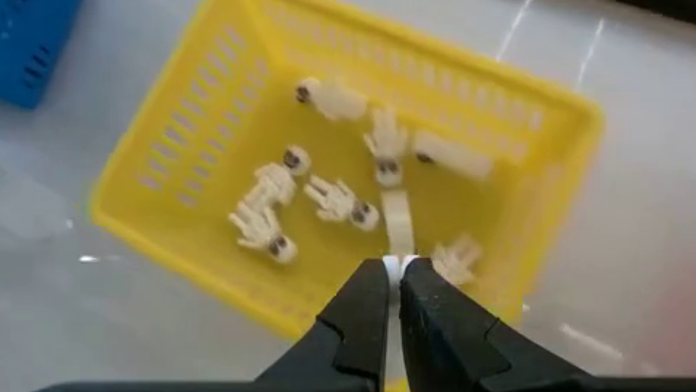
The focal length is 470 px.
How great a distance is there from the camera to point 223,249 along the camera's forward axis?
0.207 meters

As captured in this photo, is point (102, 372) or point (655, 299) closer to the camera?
point (655, 299)

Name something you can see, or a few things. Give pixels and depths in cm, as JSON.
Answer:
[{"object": "yellow basket", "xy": [187, 108], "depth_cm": 19.5}]

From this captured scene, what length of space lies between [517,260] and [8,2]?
0.249m

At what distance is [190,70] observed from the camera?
0.621 feet

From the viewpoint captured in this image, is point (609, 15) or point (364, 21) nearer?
point (364, 21)

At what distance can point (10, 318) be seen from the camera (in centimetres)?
23.4

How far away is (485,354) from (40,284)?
0.799 feet

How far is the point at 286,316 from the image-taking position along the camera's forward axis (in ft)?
0.525

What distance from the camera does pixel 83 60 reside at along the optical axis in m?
0.263

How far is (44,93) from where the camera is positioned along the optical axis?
0.262 m

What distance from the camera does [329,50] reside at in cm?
20.1

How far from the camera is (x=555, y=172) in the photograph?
0.161 meters

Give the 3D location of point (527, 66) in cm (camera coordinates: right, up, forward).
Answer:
(8.4, 6.0, 22.0)

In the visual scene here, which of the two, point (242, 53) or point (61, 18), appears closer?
point (242, 53)

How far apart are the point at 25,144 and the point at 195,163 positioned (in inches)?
4.61

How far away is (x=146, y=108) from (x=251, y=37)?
5.7 centimetres

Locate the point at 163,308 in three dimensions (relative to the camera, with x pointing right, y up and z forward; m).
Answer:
(-0.086, -0.053, 0.222)
